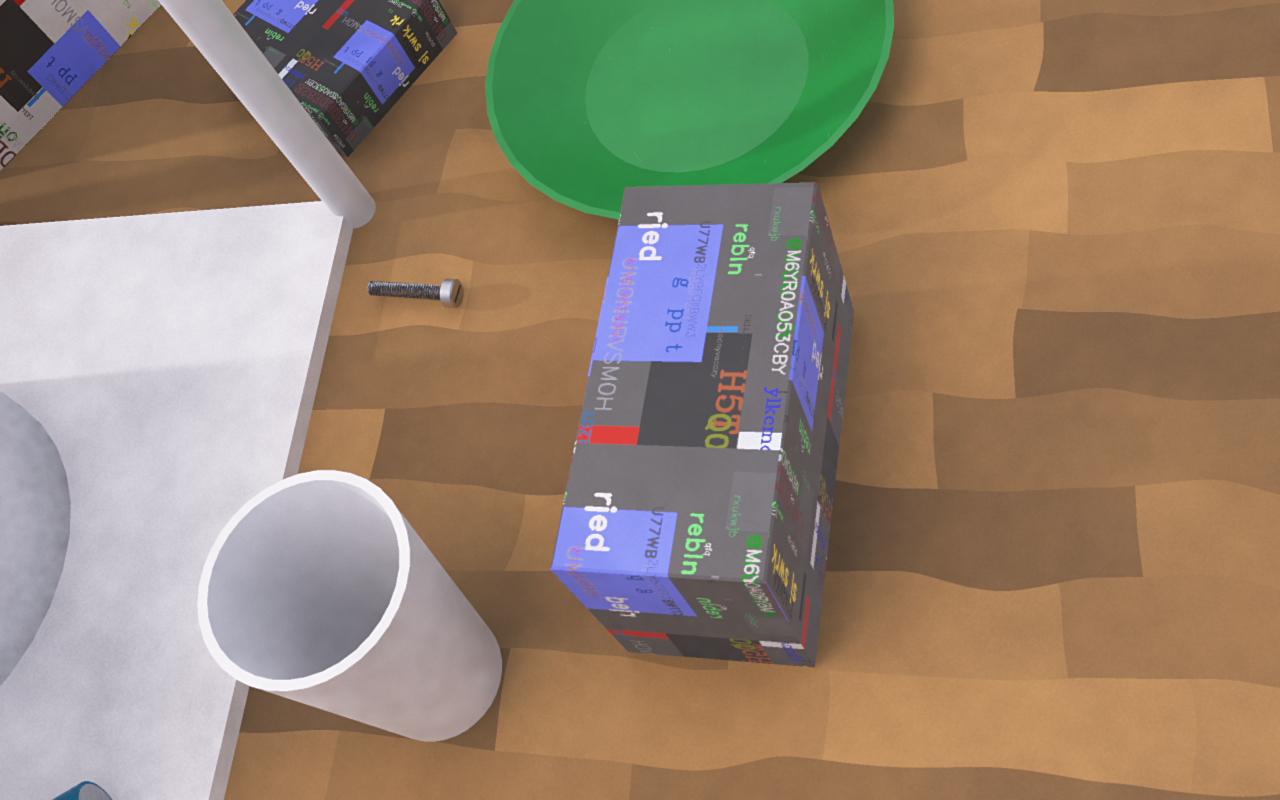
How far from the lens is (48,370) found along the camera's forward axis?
1.927 ft

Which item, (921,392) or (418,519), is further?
(418,519)

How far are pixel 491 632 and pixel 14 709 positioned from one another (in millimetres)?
183

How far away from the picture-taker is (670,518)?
399 millimetres

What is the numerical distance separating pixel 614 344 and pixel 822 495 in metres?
0.086

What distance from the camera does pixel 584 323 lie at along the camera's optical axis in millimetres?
536

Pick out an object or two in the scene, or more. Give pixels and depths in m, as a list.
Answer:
- bolt [421, 291]: 0.554 m
- cup [331, 596]: 0.460 m

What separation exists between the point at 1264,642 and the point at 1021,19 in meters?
0.254

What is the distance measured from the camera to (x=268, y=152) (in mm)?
623

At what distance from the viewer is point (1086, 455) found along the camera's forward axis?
0.459 metres

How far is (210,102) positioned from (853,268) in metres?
0.316

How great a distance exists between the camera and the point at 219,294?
0.581 metres

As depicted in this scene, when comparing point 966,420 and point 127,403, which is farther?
point 127,403

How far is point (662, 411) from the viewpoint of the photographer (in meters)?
0.415

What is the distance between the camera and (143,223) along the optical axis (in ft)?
2.004

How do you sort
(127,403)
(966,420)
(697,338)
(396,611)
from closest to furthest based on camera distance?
(396,611), (697,338), (966,420), (127,403)

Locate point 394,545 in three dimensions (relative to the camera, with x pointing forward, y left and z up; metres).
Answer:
(0.447, 0.077, -0.046)

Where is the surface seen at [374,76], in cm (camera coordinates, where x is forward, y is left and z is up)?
(59.7, 11.2, 13.6)
